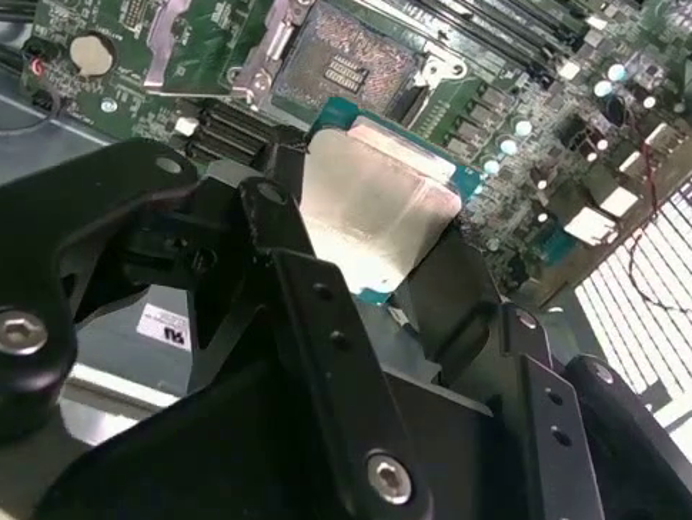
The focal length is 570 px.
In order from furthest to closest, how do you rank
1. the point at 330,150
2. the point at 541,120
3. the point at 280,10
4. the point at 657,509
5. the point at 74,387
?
1. the point at 541,120
2. the point at 280,10
3. the point at 74,387
4. the point at 330,150
5. the point at 657,509

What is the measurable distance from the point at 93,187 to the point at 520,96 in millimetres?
248

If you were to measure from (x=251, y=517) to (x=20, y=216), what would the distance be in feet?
0.159

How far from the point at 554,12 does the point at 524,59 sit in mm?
24

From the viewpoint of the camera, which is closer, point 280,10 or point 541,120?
point 280,10

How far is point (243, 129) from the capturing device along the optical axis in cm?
29.4

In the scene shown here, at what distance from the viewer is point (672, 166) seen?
0.284 metres

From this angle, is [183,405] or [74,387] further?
[74,387]

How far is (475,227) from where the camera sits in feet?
1.101

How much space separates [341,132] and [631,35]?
0.206 metres

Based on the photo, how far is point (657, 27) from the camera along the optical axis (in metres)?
0.264

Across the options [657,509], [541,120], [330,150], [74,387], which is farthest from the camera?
[541,120]

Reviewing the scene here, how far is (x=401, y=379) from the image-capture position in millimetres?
90

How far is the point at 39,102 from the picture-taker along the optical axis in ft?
0.902

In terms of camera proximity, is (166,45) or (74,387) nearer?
(74,387)

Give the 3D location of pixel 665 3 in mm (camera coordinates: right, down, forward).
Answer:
(148, -118, 257)

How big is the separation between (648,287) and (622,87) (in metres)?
0.100

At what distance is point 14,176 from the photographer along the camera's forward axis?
0.245 metres

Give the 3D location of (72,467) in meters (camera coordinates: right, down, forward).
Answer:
(-0.028, 0.021, 0.058)

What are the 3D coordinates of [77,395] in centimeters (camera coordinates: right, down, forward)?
(-9.3, 4.7, 19.6)

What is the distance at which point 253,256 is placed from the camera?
0.307ft

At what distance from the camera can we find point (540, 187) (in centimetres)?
30.5

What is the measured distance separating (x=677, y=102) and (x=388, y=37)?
5.92 inches
